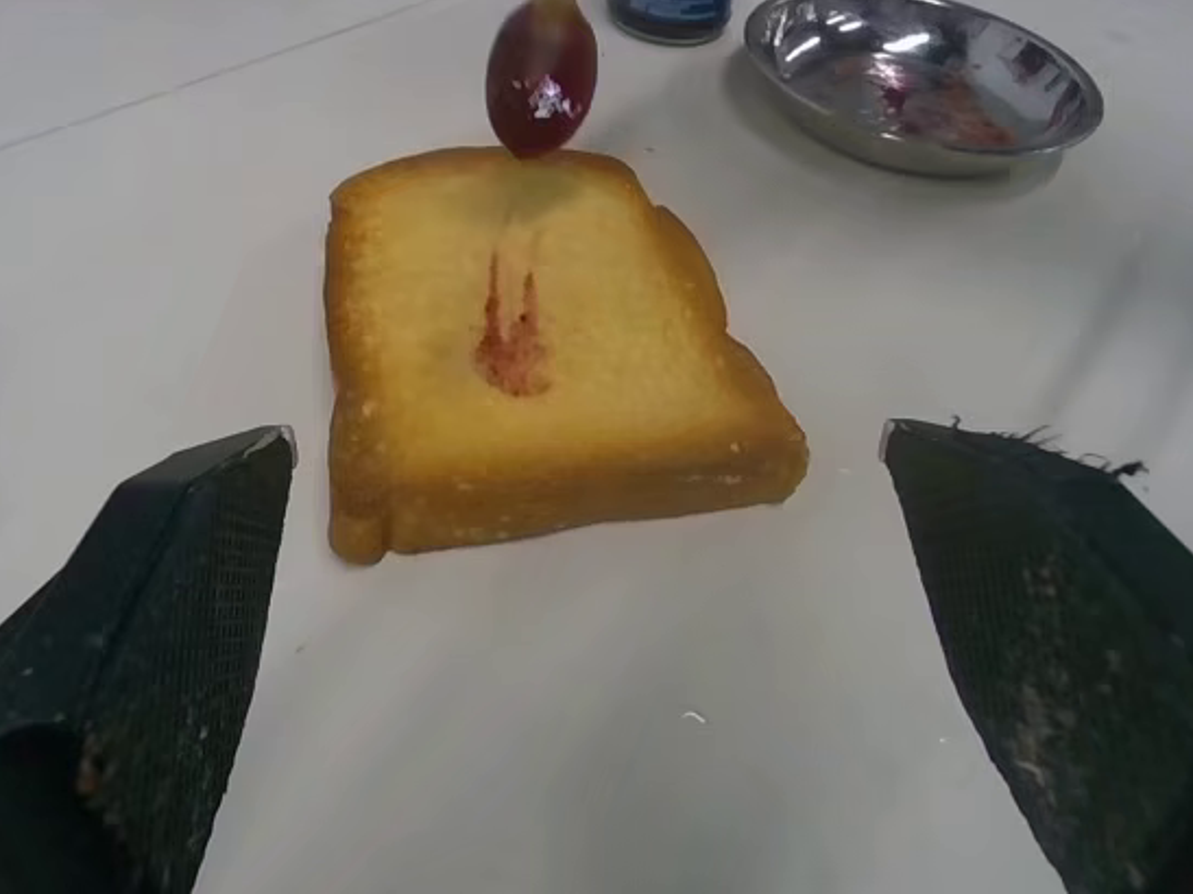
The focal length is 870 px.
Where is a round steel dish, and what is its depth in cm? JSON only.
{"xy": [923, 75], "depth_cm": 37.9}
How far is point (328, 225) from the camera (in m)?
0.270
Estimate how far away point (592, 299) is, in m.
0.240
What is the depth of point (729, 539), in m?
0.209
